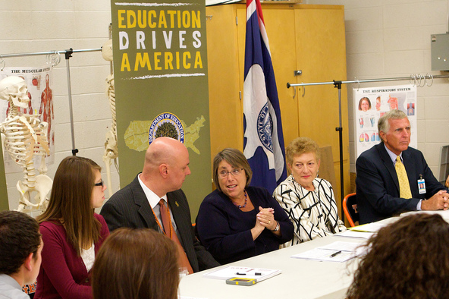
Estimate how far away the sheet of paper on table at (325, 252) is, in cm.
365.6
